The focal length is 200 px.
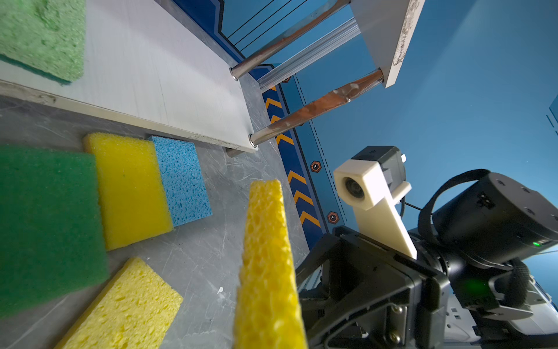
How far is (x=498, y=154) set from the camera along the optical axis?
570mm

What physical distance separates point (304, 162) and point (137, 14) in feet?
2.154

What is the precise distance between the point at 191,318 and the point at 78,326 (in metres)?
0.126

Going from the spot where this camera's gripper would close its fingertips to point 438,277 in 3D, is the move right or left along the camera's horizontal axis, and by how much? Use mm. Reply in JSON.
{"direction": "right", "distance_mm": 116}

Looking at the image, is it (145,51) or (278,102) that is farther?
(278,102)

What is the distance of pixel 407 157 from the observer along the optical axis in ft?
2.181

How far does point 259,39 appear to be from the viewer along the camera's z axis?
2.247 feet

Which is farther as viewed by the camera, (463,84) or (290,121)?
(463,84)

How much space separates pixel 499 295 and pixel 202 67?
0.468m

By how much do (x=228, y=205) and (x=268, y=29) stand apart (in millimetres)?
578

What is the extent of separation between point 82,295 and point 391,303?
0.824 feet

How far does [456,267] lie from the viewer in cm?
18.2

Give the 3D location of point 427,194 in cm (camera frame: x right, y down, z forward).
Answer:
(50.8, 7.1, 63.7)

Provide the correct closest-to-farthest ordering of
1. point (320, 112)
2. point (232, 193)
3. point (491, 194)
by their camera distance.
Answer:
point (491, 194) < point (320, 112) < point (232, 193)

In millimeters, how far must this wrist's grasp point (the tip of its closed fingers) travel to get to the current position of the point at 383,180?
106

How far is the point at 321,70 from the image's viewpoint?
0.799 m

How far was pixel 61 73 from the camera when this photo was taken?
0.479 ft

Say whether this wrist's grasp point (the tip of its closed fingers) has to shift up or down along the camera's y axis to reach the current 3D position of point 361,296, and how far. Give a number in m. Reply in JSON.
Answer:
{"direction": "down", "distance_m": 0.028}

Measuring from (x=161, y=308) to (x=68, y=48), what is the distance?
237 mm

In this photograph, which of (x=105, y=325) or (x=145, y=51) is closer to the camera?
(x=105, y=325)

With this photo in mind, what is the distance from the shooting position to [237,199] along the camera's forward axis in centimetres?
42.4

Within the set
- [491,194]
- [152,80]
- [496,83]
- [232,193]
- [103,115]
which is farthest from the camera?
[496,83]

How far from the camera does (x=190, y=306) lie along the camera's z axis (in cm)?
25.7

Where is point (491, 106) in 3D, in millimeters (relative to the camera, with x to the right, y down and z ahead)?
(652, -178, 579)

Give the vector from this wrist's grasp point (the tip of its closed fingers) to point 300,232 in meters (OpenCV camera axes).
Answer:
(0.103, 0.153, 0.605)

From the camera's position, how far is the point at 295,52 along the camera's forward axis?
799 millimetres

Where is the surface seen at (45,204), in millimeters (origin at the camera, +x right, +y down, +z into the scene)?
(-182, 25, 157)
